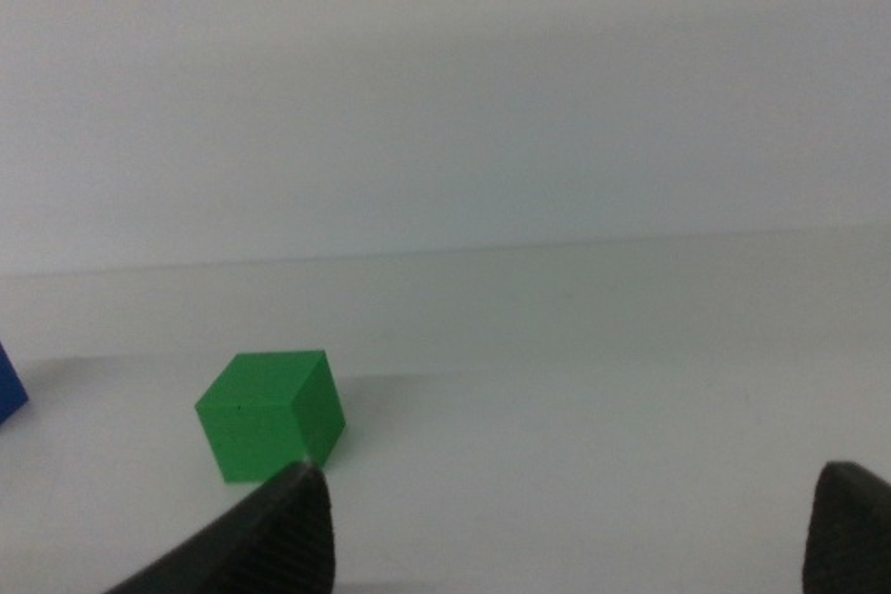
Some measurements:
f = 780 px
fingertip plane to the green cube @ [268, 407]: 0.240 m.
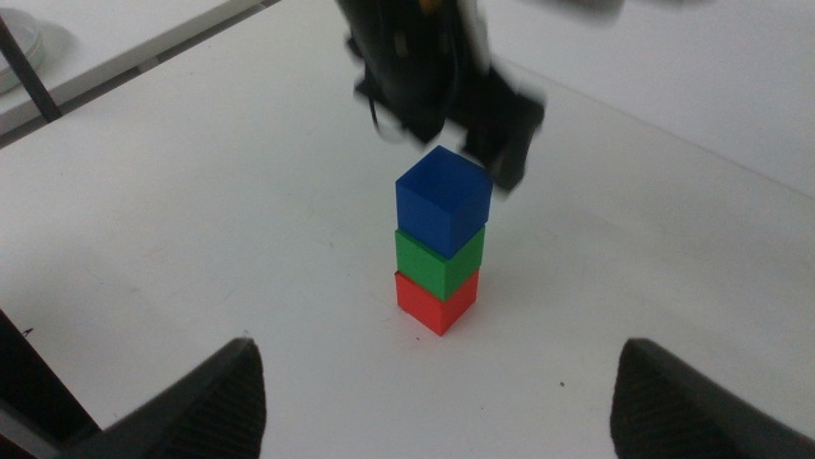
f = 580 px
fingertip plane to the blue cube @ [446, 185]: 0.271 m.
